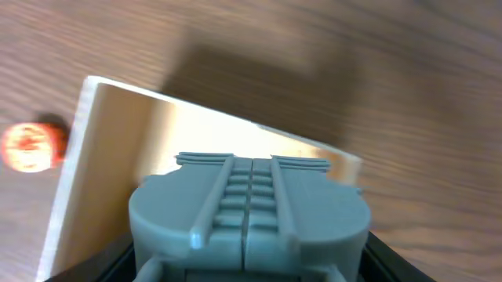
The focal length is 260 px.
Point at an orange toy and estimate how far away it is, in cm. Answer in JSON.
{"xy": [34, 141], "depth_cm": 26.1}
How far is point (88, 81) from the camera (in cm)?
27.7
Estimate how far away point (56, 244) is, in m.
0.18
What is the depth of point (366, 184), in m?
0.26
